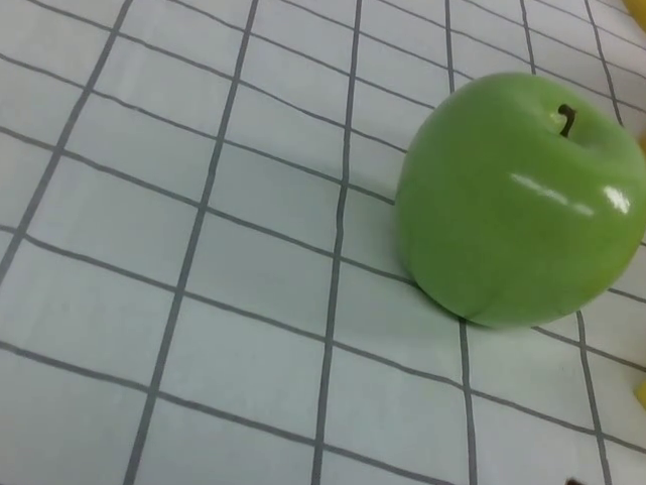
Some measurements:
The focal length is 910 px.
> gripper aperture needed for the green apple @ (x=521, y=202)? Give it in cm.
7.8 centimetres.
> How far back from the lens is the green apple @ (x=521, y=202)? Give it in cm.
27.0 centimetres.
